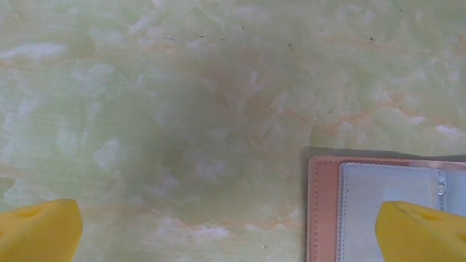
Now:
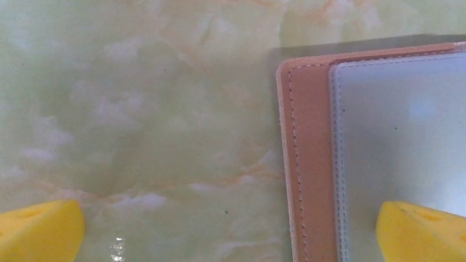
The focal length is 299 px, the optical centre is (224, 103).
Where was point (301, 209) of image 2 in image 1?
[312, 252]
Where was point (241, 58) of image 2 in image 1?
[286, 148]
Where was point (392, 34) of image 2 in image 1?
[373, 147]
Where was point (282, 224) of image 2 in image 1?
[299, 261]
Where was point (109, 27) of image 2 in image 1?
[212, 119]
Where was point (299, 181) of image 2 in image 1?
[313, 232]
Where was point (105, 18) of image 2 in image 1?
[211, 113]
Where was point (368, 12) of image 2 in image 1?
[360, 132]
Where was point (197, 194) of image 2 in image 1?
[249, 232]
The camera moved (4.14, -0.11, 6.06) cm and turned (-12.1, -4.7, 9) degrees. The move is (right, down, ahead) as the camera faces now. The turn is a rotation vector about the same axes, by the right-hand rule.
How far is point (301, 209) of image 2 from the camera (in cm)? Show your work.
Same point in image 1: (312, 252)
Lens distortion: small
Corrected for the turn = (312, 252) rotated by (12.1, 4.7, -9) degrees = (349, 167)
Parallax in x = 349 - 301 = 48 px
Pixels from centre = 349 - 224 = 125 px
Depth = (focal length * move right - pixels from centre * move ahead) / parallax = (299 * 4.14 - 125 * 6.06) / 48 = (1237.86 - 757.5) / 48 = 480.36 / 48 = 10.0 cm
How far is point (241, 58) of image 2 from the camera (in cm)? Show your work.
Same point in image 1: (286, 148)
Lens distortion: small
Corrected for the turn = (286, 148) rotated by (12.1, 4.7, -9) degrees = (313, 73)
Parallax in x = 313 - 241 = 72 px
Pixels from centre = 313 - 224 = 89 px
Depth = (focal length * move right - pixels from centre * move ahead) / parallax = (299 * 4.14 - 89 * 6.06) / 72 = (1237.86 - 539.34) / 72 = 698.52 / 72 = 9.7 cm
